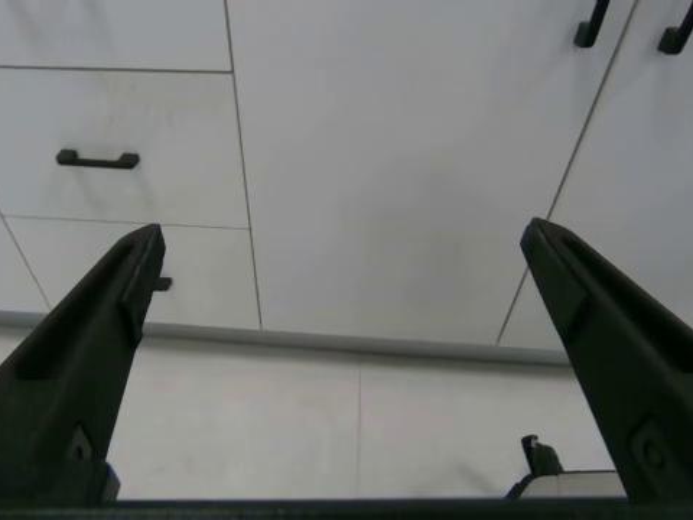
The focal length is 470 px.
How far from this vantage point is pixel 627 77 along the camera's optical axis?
514mm

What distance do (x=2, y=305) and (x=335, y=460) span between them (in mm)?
631

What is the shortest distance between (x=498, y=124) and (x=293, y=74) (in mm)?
237

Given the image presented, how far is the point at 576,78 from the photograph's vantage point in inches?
20.31

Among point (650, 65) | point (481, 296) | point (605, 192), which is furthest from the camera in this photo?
point (481, 296)

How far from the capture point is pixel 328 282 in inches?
28.10

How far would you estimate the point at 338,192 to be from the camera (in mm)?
612

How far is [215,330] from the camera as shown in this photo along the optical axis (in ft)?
2.779

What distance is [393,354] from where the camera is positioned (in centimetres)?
88.7

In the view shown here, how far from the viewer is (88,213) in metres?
0.649

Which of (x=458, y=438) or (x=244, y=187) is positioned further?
(x=458, y=438)

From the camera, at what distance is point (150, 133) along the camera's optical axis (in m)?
0.569

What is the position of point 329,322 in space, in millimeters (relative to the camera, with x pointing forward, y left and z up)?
(770, 28, -104)

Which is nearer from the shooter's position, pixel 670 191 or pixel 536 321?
pixel 670 191

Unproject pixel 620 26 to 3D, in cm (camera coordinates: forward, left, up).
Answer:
(48.5, -26.8, 22.9)

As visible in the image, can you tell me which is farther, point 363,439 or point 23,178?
point 363,439

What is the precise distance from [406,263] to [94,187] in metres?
0.445

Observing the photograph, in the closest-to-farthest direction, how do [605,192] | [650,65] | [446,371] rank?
1. [650,65]
2. [605,192]
3. [446,371]

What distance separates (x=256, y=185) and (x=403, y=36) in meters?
0.249

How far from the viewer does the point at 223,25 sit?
487 mm

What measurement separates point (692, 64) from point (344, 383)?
2.103 ft

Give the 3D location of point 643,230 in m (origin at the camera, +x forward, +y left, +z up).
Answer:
(0.637, -0.382, 0.038)

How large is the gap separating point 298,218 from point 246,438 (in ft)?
1.243
